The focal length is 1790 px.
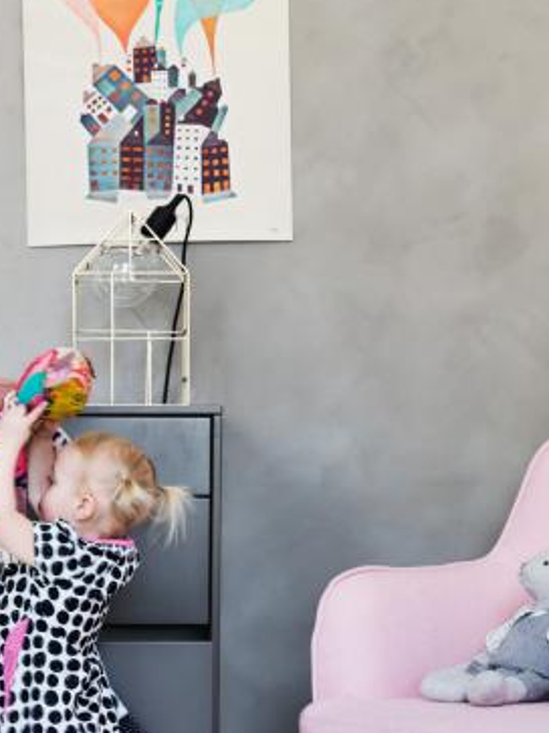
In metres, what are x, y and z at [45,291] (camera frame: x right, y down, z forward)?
(-0.43, -0.14, 3.37)

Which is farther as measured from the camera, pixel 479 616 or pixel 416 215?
pixel 416 215

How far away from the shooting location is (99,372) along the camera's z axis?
11.0 feet

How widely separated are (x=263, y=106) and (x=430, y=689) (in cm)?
123

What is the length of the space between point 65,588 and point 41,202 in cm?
106

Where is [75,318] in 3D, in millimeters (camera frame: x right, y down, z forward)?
(-361, -88, 3262)

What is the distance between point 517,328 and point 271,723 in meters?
0.89

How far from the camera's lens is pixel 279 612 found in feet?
11.2

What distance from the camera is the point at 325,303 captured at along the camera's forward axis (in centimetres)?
344

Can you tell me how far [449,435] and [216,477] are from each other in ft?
2.23

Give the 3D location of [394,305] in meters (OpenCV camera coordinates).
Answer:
(0.23, -0.11, 3.46)

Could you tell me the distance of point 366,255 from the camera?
3.45 metres

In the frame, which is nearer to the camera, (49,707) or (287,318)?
(49,707)

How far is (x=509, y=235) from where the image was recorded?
11.4 ft

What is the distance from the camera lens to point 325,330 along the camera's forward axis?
344cm

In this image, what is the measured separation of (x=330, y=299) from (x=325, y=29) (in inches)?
20.0

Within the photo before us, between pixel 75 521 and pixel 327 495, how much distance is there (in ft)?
3.15

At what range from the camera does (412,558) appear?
3.43m

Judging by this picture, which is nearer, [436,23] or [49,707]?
[49,707]

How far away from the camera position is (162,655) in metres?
2.73

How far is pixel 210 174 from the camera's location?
340 centimetres
